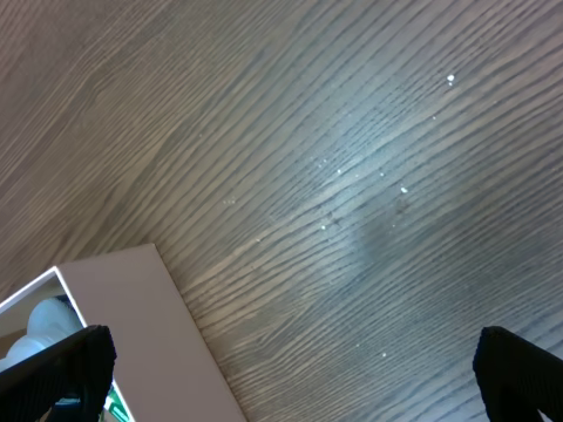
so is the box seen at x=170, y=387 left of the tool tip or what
yes
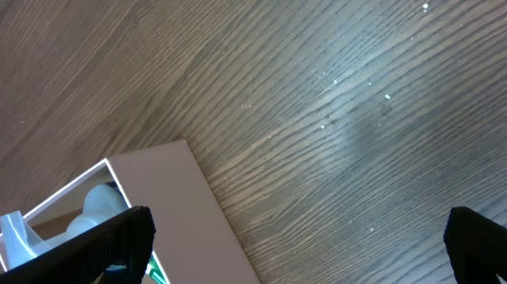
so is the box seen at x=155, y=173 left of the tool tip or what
yes
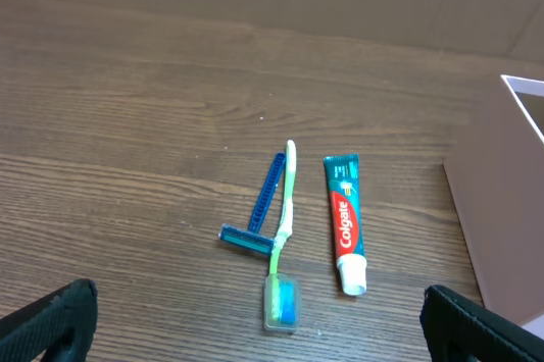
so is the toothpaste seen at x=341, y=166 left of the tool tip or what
no
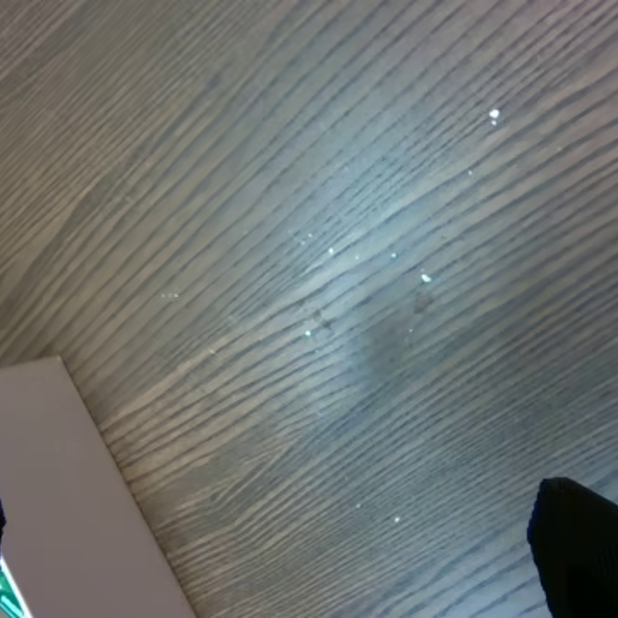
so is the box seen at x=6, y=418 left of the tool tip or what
yes
